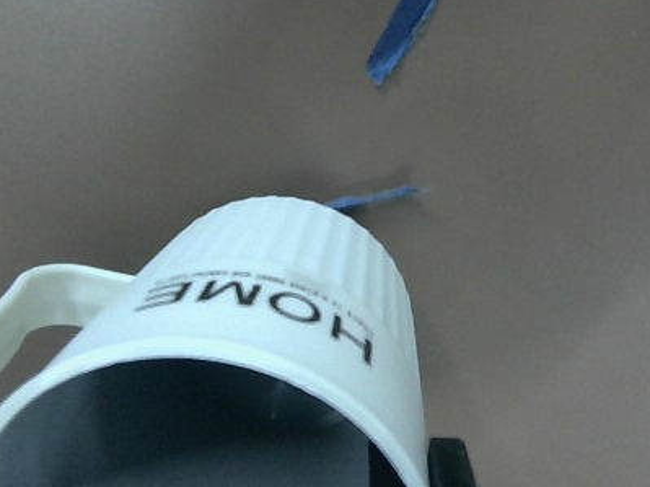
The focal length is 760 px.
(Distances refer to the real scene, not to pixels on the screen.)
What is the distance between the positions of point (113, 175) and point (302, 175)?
5.6 cm

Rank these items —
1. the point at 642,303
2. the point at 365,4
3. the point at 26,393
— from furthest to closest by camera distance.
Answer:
1. the point at 642,303
2. the point at 365,4
3. the point at 26,393

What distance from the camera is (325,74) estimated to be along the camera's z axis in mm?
207

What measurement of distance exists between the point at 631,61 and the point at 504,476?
0.14m

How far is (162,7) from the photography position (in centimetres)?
20.4

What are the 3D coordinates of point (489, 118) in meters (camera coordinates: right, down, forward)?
(0.046, -0.035, 0.207)

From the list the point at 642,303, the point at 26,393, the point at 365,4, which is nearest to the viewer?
the point at 26,393

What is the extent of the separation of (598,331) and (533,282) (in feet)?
0.09

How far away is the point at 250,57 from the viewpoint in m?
0.21

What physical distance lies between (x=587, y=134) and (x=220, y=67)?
0.10 m

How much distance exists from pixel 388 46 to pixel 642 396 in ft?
0.45

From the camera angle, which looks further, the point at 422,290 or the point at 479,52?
the point at 422,290

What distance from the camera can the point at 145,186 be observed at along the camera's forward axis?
0.737 ft

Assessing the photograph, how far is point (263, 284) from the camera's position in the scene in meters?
0.15

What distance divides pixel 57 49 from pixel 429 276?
0.408ft

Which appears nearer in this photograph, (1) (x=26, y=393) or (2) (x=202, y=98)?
(1) (x=26, y=393)

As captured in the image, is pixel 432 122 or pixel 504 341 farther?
pixel 504 341

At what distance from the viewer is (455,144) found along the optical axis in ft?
0.69

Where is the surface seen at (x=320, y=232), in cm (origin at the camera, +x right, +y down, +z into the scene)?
(-0.1, -0.3, 18.3)

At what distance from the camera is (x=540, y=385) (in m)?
0.24

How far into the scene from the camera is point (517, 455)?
0.817 ft

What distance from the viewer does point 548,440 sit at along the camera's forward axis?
246mm

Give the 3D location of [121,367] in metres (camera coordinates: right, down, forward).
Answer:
(-0.051, 0.031, 0.191)
